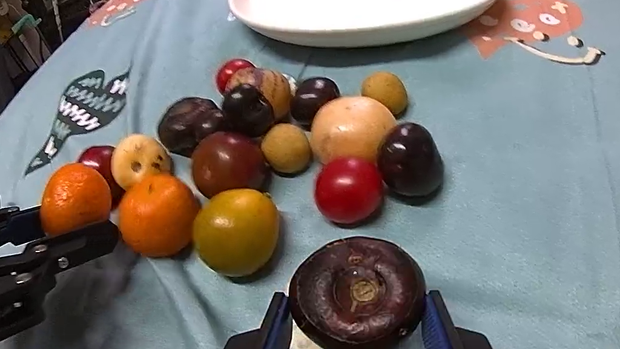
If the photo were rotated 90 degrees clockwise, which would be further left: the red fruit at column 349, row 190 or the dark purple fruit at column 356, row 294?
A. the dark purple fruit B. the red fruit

A.

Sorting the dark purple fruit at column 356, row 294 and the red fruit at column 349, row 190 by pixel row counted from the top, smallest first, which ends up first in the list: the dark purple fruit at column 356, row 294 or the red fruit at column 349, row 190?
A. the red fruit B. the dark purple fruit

A.

